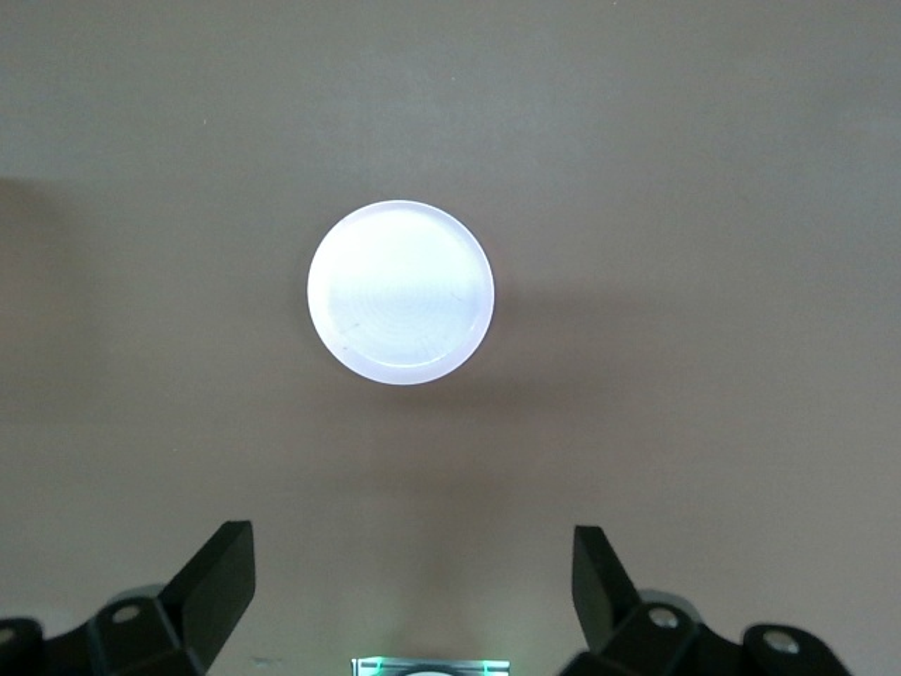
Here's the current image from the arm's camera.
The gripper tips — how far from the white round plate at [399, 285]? 41.0cm
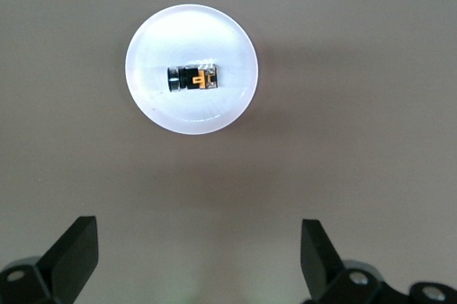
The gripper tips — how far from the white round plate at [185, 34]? 35.9cm
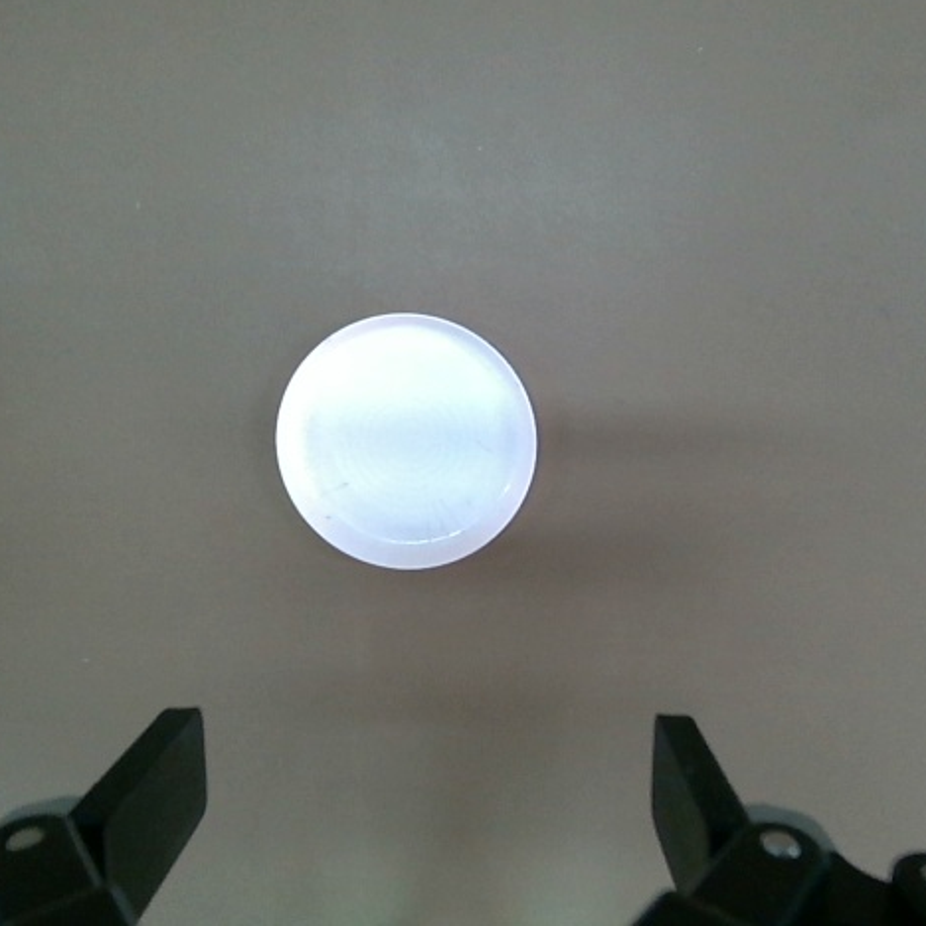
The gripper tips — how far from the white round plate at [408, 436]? 40.4cm
